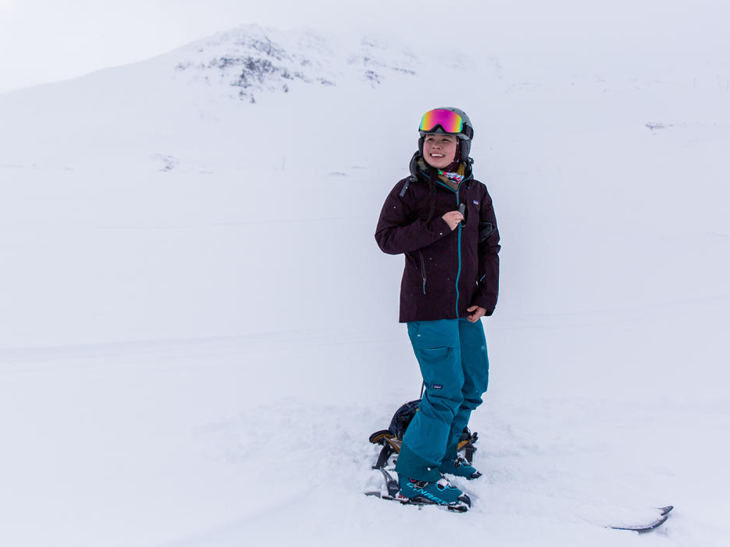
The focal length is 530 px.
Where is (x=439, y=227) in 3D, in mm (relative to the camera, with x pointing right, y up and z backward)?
(358, 223, -2565)

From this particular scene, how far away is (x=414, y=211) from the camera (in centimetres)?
273

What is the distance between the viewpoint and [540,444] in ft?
10.9

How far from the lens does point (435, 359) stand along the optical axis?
2.72 m

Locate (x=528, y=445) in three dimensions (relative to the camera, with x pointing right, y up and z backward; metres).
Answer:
(1.00, -1.06, -3.31)

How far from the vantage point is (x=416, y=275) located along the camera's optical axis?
2.74 m

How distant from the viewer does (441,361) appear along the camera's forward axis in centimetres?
272

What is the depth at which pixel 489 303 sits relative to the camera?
2.87 m

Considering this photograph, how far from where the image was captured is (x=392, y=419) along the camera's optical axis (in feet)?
10.5

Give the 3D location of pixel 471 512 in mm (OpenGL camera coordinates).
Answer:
(526, -1193, -2661)

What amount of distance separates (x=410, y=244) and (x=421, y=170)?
0.42m

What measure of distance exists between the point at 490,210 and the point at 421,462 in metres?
1.43

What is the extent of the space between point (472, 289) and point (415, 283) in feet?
1.10

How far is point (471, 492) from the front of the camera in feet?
9.36

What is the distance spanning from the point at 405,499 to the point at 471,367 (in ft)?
2.59

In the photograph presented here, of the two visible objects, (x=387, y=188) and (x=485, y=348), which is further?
(x=387, y=188)

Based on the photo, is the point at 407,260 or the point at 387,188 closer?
the point at 407,260

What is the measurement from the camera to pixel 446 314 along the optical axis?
2.69 meters

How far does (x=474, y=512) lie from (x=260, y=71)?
35.1m

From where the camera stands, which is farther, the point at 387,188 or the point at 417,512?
the point at 387,188

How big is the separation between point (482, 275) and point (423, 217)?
0.52 metres
